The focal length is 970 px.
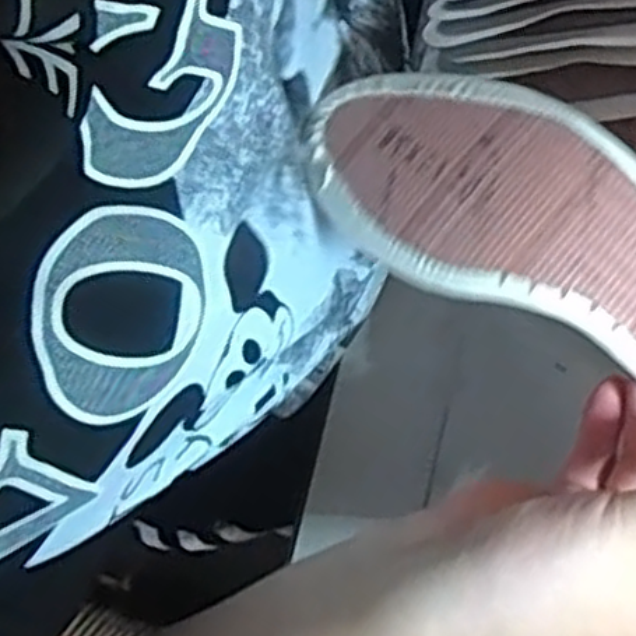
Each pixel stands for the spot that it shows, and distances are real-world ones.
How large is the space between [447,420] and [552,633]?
23.2 cm

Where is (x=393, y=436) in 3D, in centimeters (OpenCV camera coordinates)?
(4.1, 6.3, 53.7)

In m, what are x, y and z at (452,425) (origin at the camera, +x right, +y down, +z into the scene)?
(0.073, 0.058, 0.531)

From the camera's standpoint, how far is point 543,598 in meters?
0.30

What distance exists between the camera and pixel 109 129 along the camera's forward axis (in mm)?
257

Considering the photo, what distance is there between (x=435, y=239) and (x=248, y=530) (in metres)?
0.33

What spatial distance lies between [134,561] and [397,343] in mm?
222

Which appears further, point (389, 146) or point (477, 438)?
point (477, 438)

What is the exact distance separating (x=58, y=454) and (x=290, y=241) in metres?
0.12

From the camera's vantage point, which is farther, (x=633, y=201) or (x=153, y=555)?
(x=153, y=555)

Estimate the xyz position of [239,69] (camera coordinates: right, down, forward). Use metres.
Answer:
(-0.023, -0.072, 0.281)

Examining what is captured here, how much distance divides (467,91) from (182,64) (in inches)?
5.09

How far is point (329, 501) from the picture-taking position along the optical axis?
0.54 metres

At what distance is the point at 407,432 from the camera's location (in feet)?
1.76

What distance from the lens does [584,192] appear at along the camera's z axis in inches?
12.83

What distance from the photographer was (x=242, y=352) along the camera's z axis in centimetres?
32.6

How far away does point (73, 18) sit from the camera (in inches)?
9.18

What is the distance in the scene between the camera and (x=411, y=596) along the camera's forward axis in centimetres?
31.0

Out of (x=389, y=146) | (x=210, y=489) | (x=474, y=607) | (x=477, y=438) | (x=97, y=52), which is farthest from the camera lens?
(x=210, y=489)

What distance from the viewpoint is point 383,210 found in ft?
1.16

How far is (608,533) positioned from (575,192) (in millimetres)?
112

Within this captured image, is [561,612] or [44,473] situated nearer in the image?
[44,473]

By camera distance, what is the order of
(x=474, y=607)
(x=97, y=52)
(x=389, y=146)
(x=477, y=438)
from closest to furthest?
(x=97, y=52), (x=474, y=607), (x=389, y=146), (x=477, y=438)
